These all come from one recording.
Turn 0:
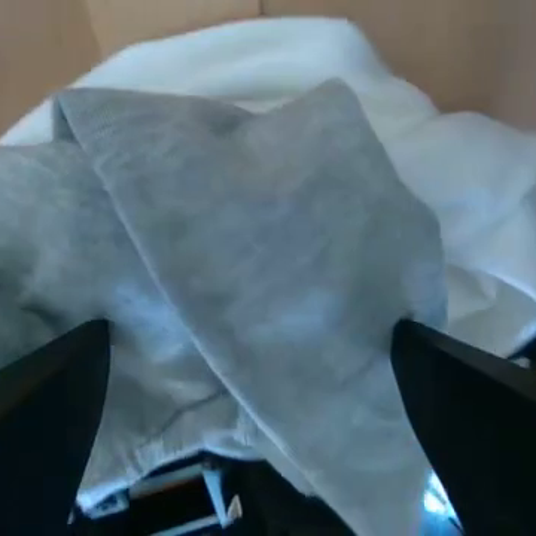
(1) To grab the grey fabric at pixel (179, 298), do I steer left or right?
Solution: left
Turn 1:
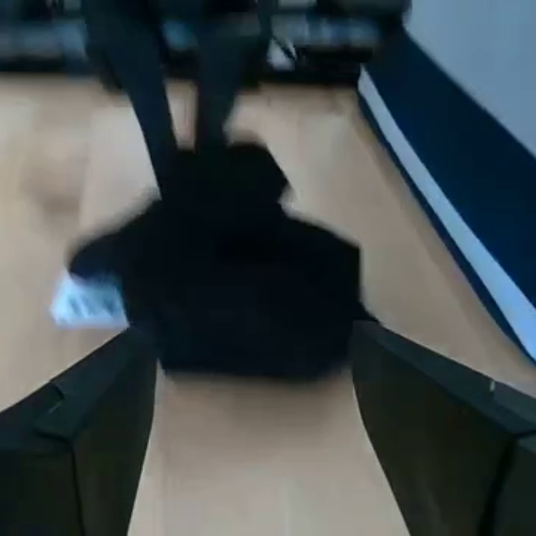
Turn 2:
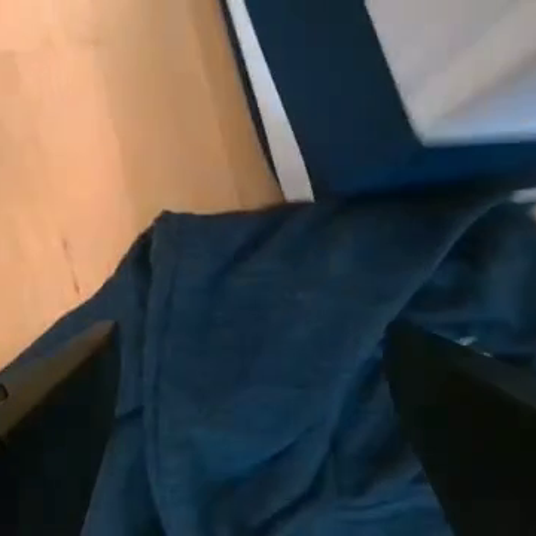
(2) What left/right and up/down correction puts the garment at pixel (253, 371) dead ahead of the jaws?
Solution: right 0.4 centimeters, down 2.5 centimeters
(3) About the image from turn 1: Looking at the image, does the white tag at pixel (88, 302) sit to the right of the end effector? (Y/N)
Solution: N
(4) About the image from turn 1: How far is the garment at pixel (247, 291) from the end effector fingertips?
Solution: about 9.3 centimeters
